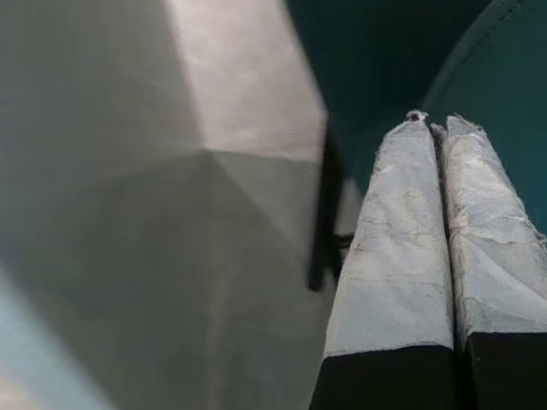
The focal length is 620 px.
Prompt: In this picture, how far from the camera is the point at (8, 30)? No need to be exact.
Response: ~42 cm.

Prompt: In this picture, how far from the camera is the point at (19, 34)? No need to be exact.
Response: ~44 cm.

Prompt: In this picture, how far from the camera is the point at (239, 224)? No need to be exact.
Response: ~104 cm.

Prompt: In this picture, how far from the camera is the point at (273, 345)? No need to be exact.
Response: ~91 cm.

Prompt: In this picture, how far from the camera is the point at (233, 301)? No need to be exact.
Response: ~96 cm.

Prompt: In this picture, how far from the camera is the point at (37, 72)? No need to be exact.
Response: ~47 cm.

